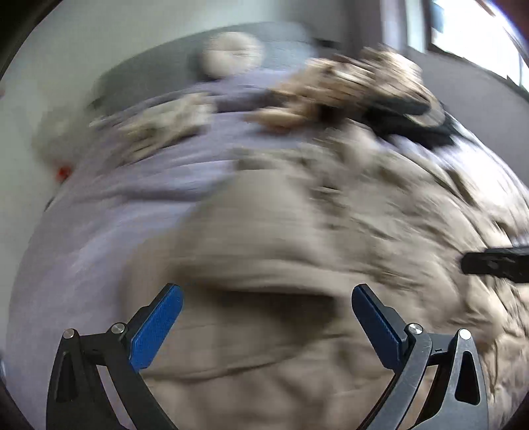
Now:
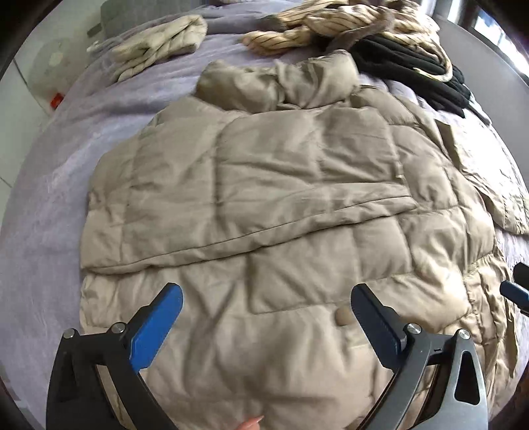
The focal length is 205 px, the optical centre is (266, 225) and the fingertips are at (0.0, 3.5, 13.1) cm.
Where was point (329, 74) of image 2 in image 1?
[354, 151]
